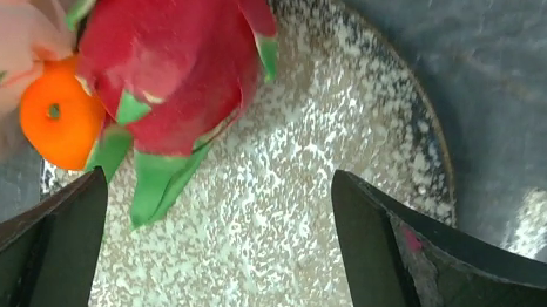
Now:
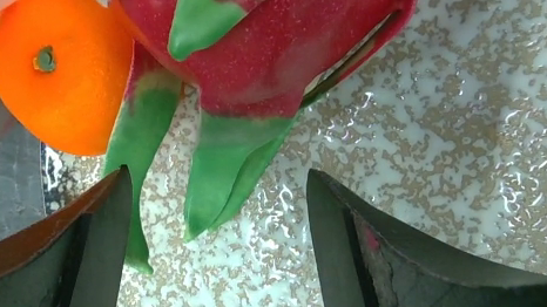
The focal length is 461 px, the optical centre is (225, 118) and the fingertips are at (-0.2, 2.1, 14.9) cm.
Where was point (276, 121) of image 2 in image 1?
[178, 158]
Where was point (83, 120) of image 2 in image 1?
[73, 148]
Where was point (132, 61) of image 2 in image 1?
[103, 118]
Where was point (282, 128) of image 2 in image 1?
[184, 163]
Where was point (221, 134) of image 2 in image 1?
[148, 164]
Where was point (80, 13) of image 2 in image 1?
[76, 87]
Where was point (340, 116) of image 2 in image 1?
[227, 160]
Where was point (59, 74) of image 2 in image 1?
[61, 120]
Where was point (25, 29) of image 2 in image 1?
[43, 93]
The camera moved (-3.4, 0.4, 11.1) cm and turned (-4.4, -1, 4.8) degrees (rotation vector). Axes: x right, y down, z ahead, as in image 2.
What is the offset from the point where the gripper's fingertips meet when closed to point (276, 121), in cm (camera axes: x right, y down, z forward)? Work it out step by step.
Same point in image 1: (178, 158)
Lens distortion: small
Without the rotation = (178, 158) rotated by (4.4, 1, -4.8) degrees = (188, 126)
Disparity in x = 188 - 276 = -88 px
Pixels from centre = 188 - 225 = -37 px
Depth = (focal length * move right - pixels from centre * move ahead) / disparity = (461 * (-3.4) - (-37) * 11.1) / (-88) = (-1567.4 - (-410.7)) / (-88) = -1156.7 / (-88) = 13.1 cm
Right of the camera = (x - centre x) * depth / focal length = (276 - 225) * 13.1 / 461 = 1.4 cm
Down from the camera = (y - centre y) * depth / focal length = (121 - 118) * 13.1 / 461 = 0.1 cm
From the fingertips = (right, down, depth) - fingertips = (1.4, 0.1, 13.1) - (-0.2, 2.1, 14.9) = (1.6, -2.0, -1.8) cm
Would the fingertips close on that exact spot? no
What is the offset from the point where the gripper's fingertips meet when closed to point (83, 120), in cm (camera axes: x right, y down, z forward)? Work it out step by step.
Same point in image 1: (73, 148)
Lens distortion: small
Without the rotation = (73, 148) rotated by (4.4, 1, -4.8) degrees = (84, 125)
Disparity in y = 125 - 120 = 5 px, too small to triangulate
Depth ~ 15.9 cm
Right of the camera = (x - centre x) * depth / focal length = (83 - 225) * 15.9 / 461 = -4.9 cm
Down from the camera = (y - centre y) * depth / focal length = (120 - 118) * 15.9 / 461 = 0.1 cm
From the fingertips = (right, down, depth) - fingertips = (-4.9, 0.1, 15.9) - (-0.2, 2.1, 14.9) = (-4.7, -2.0, 1.0) cm
Would the fingertips close on that exact spot? no
